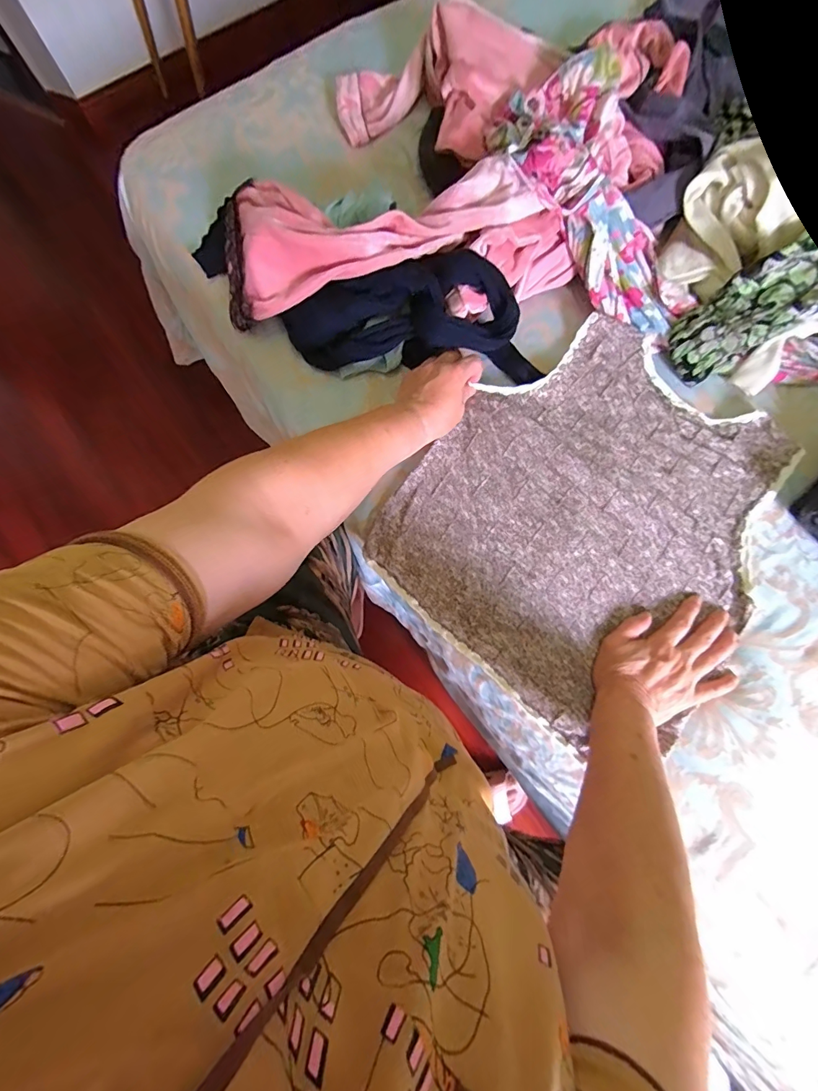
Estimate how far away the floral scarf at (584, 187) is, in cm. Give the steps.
Edges: (569, 57), (656, 335)
Real size ≈ 36.2 cm
Size in pixels = sqrt((656 - 569)^2 + (335 - 57)^2) = 291 px
Focal length ≈ 420 px
Depth = focal length * real size / size in pixels = 420 * 36.2 / 291 = 52.2 cm
